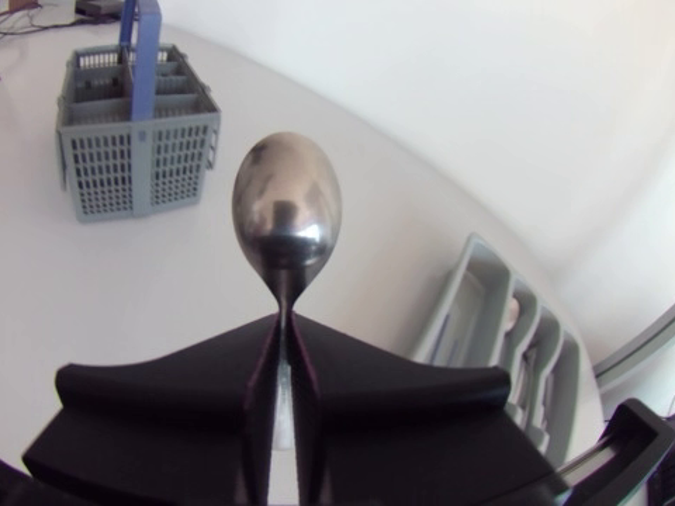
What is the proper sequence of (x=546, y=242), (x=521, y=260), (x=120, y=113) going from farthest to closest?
(x=546, y=242) > (x=521, y=260) > (x=120, y=113)

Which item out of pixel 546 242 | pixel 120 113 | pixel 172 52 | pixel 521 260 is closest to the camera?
pixel 120 113

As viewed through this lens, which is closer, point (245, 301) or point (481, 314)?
point (245, 301)

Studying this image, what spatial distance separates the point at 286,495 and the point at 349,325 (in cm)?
17.8

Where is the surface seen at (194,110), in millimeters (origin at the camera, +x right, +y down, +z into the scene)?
(-139, -144, 274)

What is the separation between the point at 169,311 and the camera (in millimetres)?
246

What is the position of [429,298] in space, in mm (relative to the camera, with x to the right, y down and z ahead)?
(119, 59, 397)

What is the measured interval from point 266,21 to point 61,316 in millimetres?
762

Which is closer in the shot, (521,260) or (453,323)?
(453,323)

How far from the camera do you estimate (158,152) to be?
0.793 feet

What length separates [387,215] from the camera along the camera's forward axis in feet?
1.55

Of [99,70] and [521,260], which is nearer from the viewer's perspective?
[99,70]

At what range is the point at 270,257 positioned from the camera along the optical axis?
8.0 centimetres

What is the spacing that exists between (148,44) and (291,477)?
343 millimetres

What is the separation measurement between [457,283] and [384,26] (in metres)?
0.54

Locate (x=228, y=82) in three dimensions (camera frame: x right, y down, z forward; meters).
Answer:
(-0.213, -0.350, 0.558)

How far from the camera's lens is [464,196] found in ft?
2.14

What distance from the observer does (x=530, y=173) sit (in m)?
0.59

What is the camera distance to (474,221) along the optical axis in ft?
1.96

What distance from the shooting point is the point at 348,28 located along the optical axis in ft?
1.88

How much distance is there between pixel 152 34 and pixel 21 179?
0.871ft

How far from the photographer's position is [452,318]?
39.1 centimetres

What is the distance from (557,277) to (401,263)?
1.791 feet
